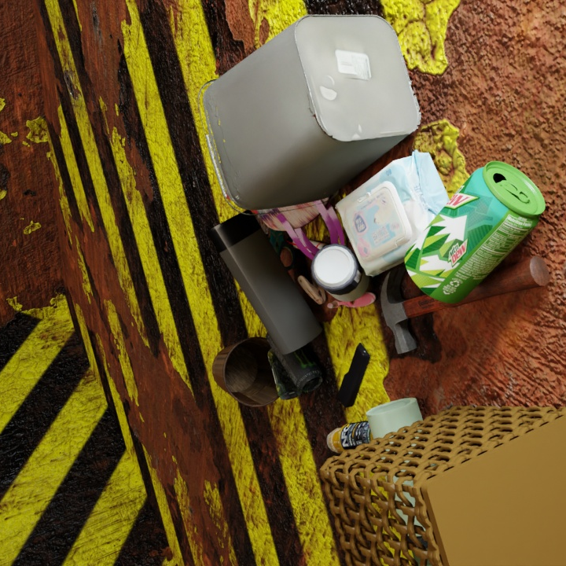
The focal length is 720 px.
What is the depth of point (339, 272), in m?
0.987
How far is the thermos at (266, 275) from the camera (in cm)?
120.6
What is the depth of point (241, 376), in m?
1.376
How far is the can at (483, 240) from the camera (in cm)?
75.8
